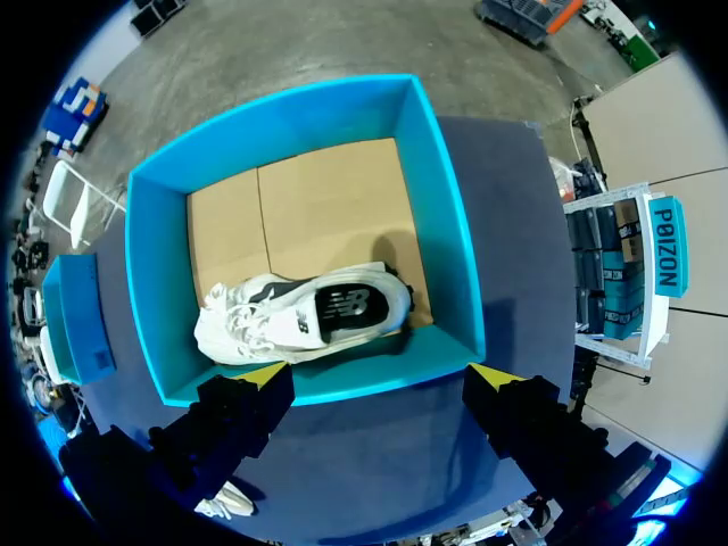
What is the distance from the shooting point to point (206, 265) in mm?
300

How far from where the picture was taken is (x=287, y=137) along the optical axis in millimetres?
251

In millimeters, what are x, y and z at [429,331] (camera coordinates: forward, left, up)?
(305, -65, -68)

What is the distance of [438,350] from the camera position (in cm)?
23.6

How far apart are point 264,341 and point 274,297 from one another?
0.049m

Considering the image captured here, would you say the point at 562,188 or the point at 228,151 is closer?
the point at 228,151

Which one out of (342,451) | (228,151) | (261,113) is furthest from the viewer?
(342,451)

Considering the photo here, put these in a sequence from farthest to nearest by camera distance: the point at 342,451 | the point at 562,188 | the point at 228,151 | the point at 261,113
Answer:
the point at 562,188 > the point at 342,451 > the point at 228,151 > the point at 261,113

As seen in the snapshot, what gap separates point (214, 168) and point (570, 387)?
79.8cm

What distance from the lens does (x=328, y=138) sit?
283 mm

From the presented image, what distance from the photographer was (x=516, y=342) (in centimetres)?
35.5

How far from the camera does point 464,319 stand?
224 millimetres

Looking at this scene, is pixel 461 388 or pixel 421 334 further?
pixel 461 388

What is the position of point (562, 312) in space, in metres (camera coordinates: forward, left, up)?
(0.364, -0.355, -0.063)

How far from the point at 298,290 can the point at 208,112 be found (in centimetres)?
172.1

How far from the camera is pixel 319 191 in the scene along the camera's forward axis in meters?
0.313

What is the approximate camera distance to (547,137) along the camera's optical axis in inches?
44.46

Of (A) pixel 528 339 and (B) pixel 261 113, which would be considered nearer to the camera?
(B) pixel 261 113

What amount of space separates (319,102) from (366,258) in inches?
8.25

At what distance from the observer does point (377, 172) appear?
31.9 cm

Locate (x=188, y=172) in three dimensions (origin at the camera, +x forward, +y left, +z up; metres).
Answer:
(0.230, 0.269, 0.151)

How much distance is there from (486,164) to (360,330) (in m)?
0.328

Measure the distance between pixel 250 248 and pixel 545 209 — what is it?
500 mm
